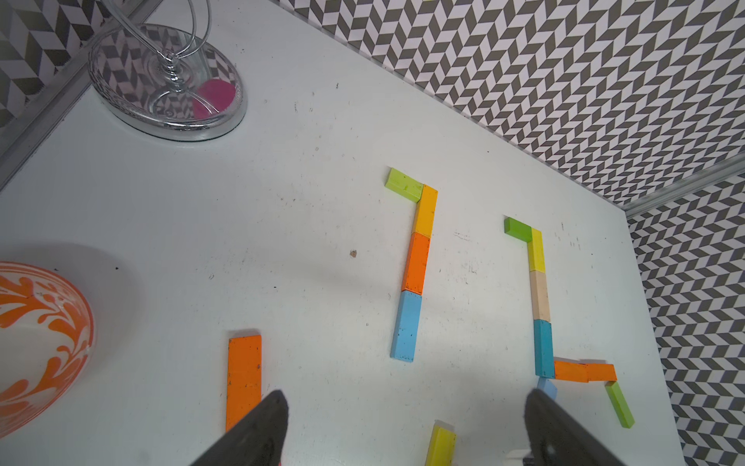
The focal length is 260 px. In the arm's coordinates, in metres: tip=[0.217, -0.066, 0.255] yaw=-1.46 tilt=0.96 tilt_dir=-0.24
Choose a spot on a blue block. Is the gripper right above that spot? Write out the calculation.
Blue block: at (409, 301)
Going straight down, the gripper lands at: (299, 376)
Offset right in the picture: about 0.134 m
Offset up in the picture: about 0.088 m
Picture right, in the arm's axes = (cos(yaw), sin(yaw)) = (cos(-1.46), sin(-1.46)) = (0.111, -0.994)
Picture up, in the arm's axes = (-sin(yaw), cos(yaw)) = (0.994, 0.111)
Move = offset right * picture right + offset up * picture up = 0.134 * (0.111, -0.994) + 0.088 * (0.994, 0.111) = (0.102, -0.123) m
New position = tip + move = (0.217, -0.066) + (0.102, -0.123) = (0.319, -0.189) m
Length of the move = sqrt(0.102^2 + (-0.123)^2) = 0.160 m
Lined up (within 0.02 m)? 0.160 >= 0.02, so no
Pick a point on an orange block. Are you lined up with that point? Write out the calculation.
Orange block: at (244, 348)
Going straight down, the gripper lands at: (299, 376)
Offset right in the picture: about -0.060 m
Offset up in the picture: about 0.026 m
Picture right, in the arm's axes = (cos(yaw), sin(yaw)) = (cos(-1.46), sin(-1.46)) = (0.111, -0.994)
Picture up, in the arm's axes = (-sin(yaw), cos(yaw)) = (0.994, 0.111)
Move = offset right * picture right + offset up * picture up = -0.060 * (0.111, -0.994) + 0.026 * (0.994, 0.111) = (0.019, 0.063) m
New position = tip + move = (0.217, -0.066) + (0.019, 0.063) = (0.236, -0.003) m
Length of the move = sqrt(0.019^2 + 0.063^2) = 0.066 m
Lined up (within 0.02 m)? 0.066 >= 0.02, so no
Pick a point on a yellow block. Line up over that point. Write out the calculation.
Yellow block: at (425, 206)
Going straight down, the gripper lands at: (299, 376)
Offset right in the picture: about 0.166 m
Offset up in the picture: about 0.238 m
Picture right, in the arm's axes = (cos(yaw), sin(yaw)) = (cos(-1.46), sin(-1.46)) = (0.111, -0.994)
Picture up, in the arm's axes = (-sin(yaw), cos(yaw)) = (0.994, 0.111)
Move = offset right * picture right + offset up * picture up = 0.166 * (0.111, -0.994) + 0.238 * (0.994, 0.111) = (0.255, -0.139) m
New position = tip + move = (0.217, -0.066) + (0.255, -0.139) = (0.472, -0.205) m
Length of the move = sqrt(0.255^2 + (-0.139)^2) = 0.290 m
Lined up before the move (within 0.02 m)? 0.290 >= 0.02, so no
